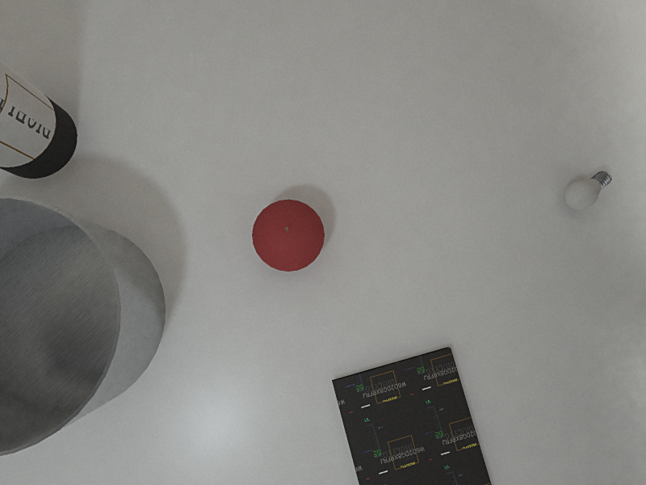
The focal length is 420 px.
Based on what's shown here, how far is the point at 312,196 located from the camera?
0.465 m

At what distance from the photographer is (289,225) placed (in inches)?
15.43

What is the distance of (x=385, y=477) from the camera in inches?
16.55

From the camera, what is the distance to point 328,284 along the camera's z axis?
453mm

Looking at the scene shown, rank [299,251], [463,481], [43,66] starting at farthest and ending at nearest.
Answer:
1. [43,66]
2. [463,481]
3. [299,251]

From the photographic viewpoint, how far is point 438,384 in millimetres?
435

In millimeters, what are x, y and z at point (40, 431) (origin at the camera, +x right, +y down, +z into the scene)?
(-237, 159, 355)

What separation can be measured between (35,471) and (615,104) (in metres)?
0.742

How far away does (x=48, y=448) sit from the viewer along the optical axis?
0.420 m

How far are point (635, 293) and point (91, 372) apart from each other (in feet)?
1.925

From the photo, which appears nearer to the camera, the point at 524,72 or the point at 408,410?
the point at 408,410

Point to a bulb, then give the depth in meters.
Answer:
(586,191), 0.447 meters

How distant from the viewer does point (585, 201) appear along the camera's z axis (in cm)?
44.9

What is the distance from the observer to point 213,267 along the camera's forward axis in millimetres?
450

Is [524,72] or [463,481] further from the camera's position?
[524,72]

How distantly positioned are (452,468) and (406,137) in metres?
0.353

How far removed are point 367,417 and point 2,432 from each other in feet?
1.068

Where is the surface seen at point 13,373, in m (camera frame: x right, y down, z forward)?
(-0.311, 0.132, 0.424)
